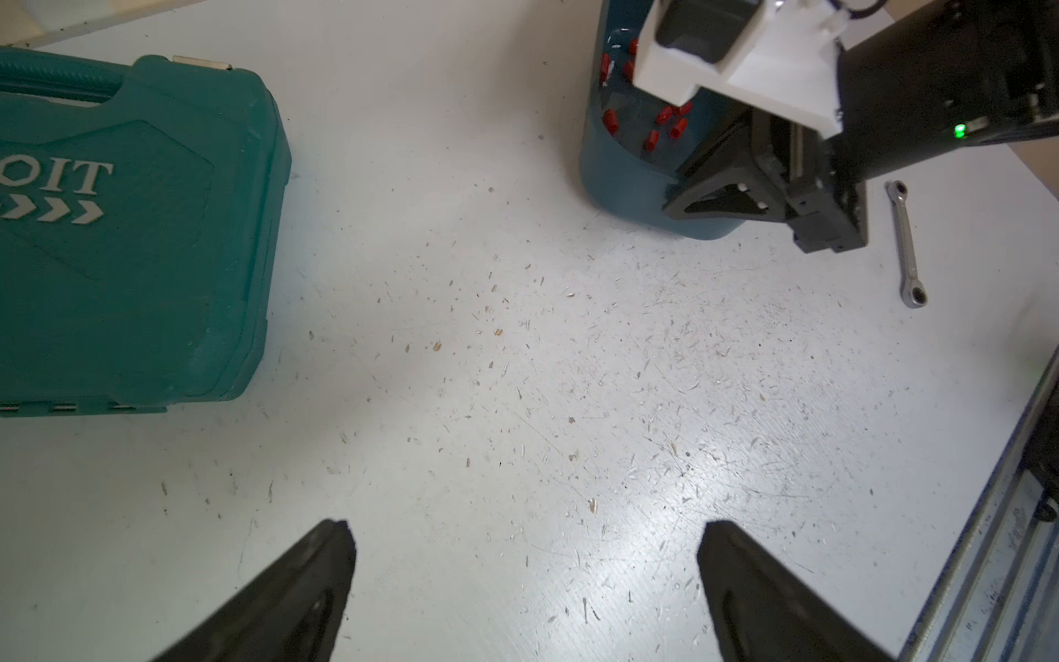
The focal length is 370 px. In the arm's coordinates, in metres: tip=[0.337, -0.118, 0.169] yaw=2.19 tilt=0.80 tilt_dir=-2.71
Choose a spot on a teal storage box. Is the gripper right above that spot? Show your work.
Teal storage box: pixel (145, 166)
Where the gripper would land: (481, 487)
Gap right in the image ≈ -0.191 m
Gap up in the image ≈ 0.157 m
Image right, in the arm's axes = (cos(yaw), sin(yaw)) = (cos(2.19), sin(2.19)) = (-0.580, 0.814)
Image up, in the arm's axes = (-sin(yaw), cos(yaw)) = (-0.814, -0.580)
Move = gap right × image right + gap up × image up = -0.191 × (-0.580, 0.814) + 0.157 × (-0.814, -0.580) = (-0.017, -0.247) m
New position = tip + move = (0.337, -0.118) + (-0.017, -0.247) = (0.320, -0.365) m
Distance to move = √((-0.017)² + (-0.247)²) = 0.248 m
Lined up (within 0.02 m)? 0.248 ≥ 0.02, so no
